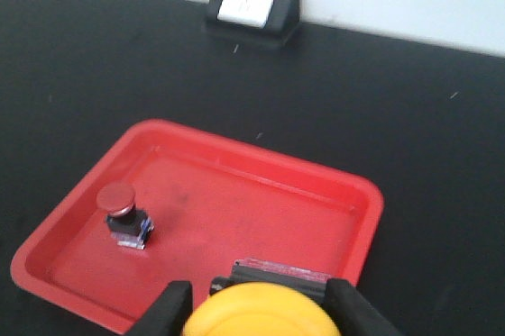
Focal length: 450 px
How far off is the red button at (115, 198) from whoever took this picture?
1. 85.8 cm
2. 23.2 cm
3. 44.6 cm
3.

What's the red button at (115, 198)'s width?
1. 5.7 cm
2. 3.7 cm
2.

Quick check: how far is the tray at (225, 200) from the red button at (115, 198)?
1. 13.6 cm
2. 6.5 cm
1.

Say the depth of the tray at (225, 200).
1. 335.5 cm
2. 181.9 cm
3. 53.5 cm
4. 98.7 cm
3.

